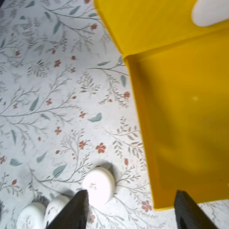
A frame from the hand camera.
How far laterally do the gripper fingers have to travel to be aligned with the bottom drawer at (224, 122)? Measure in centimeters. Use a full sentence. Lining my fingers up with the bottom drawer at (224, 122) takes a sideways move of 12.5 centimeters to the right.
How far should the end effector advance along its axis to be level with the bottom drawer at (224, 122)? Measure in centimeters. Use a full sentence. For the fingertips to be even with the bottom drawer at (224, 122), the arm must advance 11.5 centimeters.
